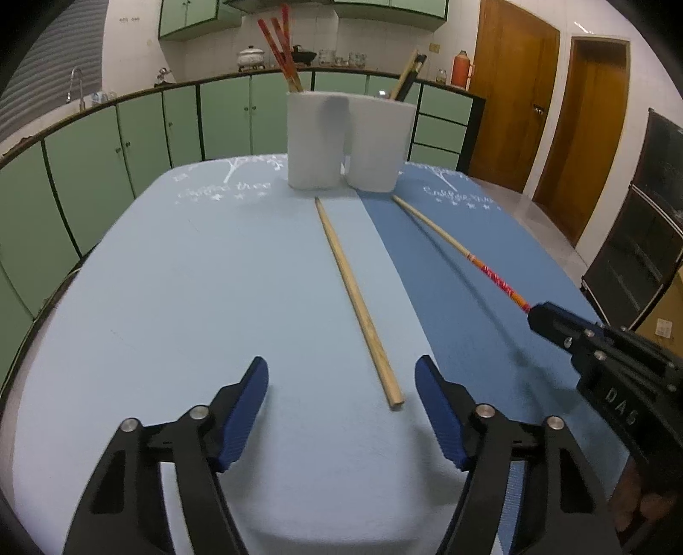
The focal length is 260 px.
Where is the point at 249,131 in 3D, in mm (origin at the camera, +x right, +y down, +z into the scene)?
(-707, -1219, 1644)

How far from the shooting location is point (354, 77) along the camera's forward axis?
1.31m

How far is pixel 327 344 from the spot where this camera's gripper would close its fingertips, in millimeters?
24

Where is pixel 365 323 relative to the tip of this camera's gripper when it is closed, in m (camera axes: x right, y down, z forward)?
(0.015, -0.014, 0.031)

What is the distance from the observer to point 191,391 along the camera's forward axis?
0.395ft

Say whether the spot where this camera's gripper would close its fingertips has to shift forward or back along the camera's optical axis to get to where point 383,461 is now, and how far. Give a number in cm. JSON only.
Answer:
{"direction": "back", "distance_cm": 2.4}

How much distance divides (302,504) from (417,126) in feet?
6.45

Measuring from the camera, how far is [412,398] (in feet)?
0.43

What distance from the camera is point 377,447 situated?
11.1 cm

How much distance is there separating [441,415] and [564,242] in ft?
7.66

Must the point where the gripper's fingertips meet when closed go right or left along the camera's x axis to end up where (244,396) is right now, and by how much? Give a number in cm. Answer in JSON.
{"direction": "left", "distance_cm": 3.6}

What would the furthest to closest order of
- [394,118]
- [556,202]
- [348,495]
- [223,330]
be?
1. [556,202]
2. [394,118]
3. [223,330]
4. [348,495]

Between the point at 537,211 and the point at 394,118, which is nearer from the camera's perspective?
the point at 394,118

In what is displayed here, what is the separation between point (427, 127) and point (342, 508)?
1974 mm

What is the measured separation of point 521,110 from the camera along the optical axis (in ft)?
5.20

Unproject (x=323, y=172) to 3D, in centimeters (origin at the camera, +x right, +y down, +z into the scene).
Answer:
(-2.3, -14.3, 29.5)

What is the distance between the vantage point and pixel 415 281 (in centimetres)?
20.1

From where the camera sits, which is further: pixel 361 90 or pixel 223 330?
pixel 361 90

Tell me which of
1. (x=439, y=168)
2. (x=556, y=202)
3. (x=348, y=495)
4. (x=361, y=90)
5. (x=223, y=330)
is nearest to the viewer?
(x=348, y=495)

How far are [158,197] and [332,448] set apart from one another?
0.37m

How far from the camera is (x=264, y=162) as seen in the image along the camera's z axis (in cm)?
37.3

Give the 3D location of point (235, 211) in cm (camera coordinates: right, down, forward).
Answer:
(-11.4, -8.5, 25.6)

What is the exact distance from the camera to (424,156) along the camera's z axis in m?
1.66

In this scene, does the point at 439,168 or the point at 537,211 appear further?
the point at 537,211

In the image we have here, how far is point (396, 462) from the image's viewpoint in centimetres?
10.6

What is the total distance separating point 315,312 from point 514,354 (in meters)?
0.15

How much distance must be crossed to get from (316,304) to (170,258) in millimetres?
143
